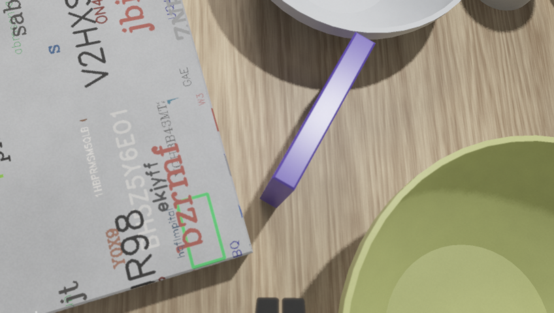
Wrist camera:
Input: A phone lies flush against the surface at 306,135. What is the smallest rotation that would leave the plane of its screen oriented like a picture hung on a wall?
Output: Roughly 90 degrees
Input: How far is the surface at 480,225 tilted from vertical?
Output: Roughly 43 degrees
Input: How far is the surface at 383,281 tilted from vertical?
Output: Roughly 43 degrees
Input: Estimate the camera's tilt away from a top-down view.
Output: Roughly 15 degrees
